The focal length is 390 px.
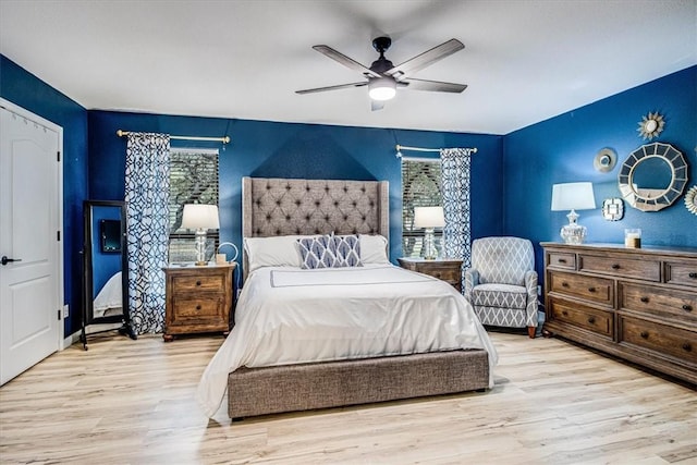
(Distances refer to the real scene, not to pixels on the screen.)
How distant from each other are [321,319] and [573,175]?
3.44 metres

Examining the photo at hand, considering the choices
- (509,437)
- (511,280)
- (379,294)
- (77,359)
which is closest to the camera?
(509,437)

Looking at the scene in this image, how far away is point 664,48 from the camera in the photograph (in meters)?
2.72

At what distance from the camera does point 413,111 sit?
166 inches

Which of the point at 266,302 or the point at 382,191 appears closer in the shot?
the point at 266,302

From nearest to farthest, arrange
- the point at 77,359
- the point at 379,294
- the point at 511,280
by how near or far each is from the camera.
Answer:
1. the point at 379,294
2. the point at 77,359
3. the point at 511,280

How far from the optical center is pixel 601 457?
188cm

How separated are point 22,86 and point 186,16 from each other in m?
1.74

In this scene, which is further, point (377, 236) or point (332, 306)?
point (377, 236)

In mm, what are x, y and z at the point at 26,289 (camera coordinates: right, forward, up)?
(-2549, 3051, -448)

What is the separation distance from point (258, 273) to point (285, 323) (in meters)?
1.19

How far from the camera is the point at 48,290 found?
3.36 m

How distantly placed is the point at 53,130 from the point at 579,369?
487 centimetres

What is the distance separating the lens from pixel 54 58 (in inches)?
111

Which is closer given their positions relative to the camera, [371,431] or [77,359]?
[371,431]

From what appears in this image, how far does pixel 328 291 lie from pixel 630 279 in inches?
95.5

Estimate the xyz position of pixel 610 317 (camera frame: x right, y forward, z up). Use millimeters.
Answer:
(2190, 3221, -710)

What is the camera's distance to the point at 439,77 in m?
3.24

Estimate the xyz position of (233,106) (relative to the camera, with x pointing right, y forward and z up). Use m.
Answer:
(-1.19, 3.99, 1.31)

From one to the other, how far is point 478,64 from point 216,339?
3.44m

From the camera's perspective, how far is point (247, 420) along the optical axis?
223 cm

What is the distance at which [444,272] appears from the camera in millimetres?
4398

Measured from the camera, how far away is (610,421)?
2215 mm
